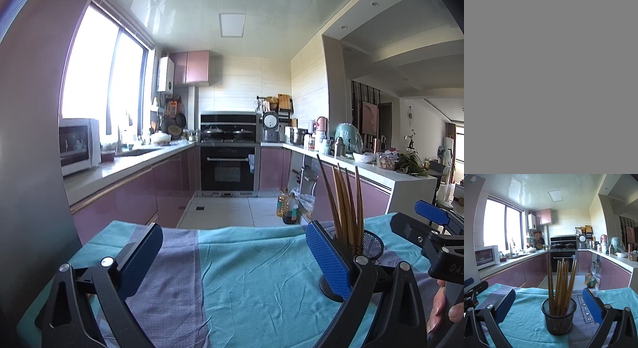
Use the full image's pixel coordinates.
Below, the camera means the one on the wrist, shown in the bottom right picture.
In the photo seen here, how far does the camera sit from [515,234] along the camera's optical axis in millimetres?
2087

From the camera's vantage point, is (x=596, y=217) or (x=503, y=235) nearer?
(x=503, y=235)

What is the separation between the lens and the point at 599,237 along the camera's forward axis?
1697mm

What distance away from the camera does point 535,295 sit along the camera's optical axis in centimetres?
36.8

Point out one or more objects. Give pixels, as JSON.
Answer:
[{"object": "mesh cup", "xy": [559, 321]}]

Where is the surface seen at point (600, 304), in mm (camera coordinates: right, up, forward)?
(55, -46, 69)

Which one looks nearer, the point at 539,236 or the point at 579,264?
the point at 579,264

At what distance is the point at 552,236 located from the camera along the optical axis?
281.0 cm

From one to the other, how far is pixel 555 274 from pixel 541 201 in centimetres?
230.1

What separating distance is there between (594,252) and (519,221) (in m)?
2.27

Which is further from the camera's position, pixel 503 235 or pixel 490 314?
pixel 503 235

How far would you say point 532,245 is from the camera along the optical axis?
265.0 centimetres

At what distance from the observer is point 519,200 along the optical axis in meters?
1.62

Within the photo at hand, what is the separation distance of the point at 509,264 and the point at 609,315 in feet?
3.38

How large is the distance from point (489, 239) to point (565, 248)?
204.4 centimetres

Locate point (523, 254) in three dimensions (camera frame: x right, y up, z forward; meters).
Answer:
(-0.674, 0.168, 1.977)

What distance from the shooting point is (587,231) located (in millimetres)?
2516

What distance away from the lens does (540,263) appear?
6.310 feet
